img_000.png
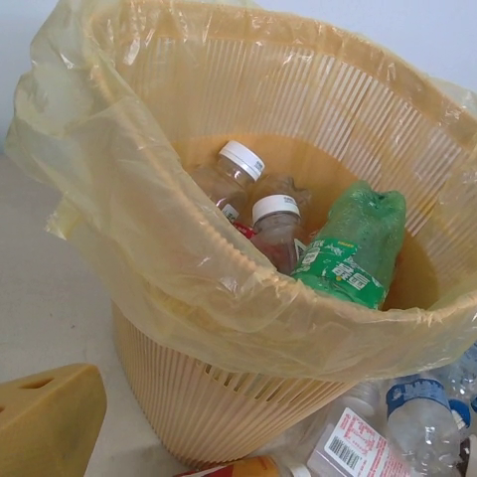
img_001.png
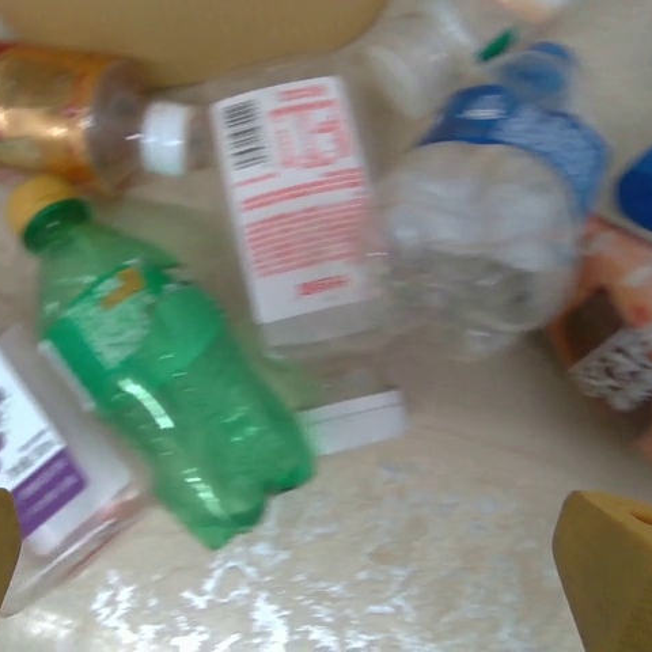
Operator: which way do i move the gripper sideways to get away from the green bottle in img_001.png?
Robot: right
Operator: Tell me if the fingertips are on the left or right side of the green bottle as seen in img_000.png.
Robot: left
